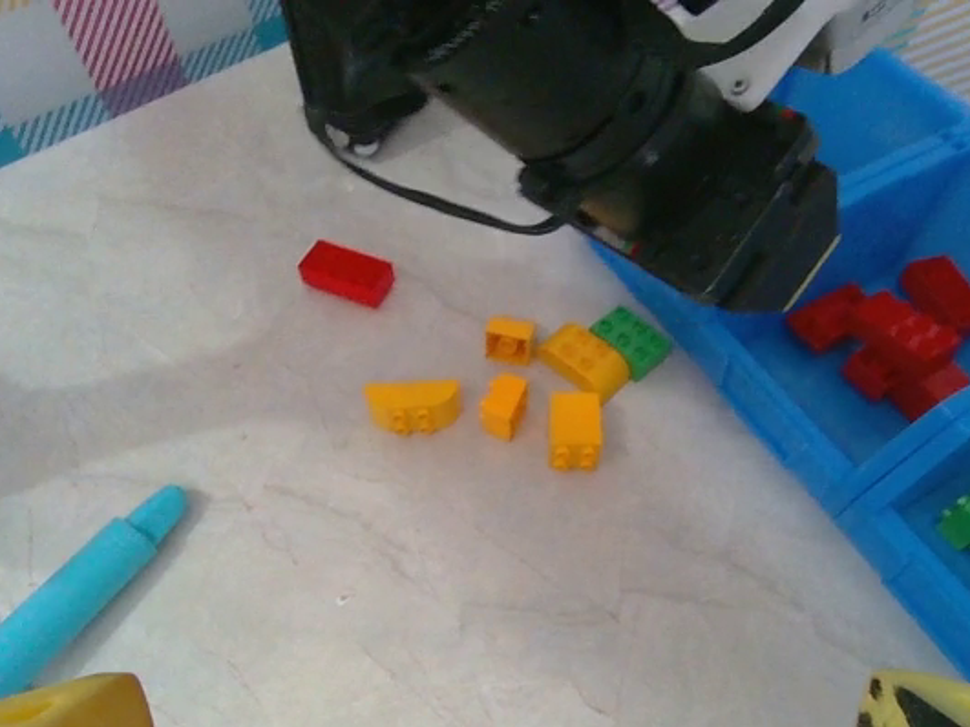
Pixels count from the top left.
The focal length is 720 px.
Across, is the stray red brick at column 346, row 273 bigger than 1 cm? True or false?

True

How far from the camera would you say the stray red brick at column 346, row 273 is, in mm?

525 mm

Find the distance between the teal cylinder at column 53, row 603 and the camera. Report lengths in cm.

39 cm

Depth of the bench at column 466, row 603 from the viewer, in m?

0.42 m

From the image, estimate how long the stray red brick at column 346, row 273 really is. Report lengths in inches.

3 in

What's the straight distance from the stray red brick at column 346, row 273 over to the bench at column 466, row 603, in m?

0.26 m

